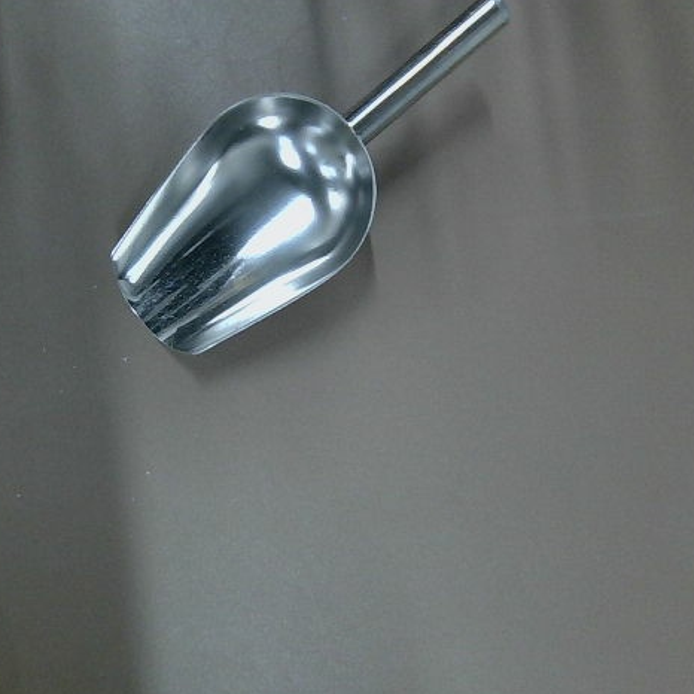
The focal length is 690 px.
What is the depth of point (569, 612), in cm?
38.4
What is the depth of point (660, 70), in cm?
38.9
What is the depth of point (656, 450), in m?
0.387
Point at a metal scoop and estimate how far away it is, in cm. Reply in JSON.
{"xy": [262, 212], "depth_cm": 35.1}
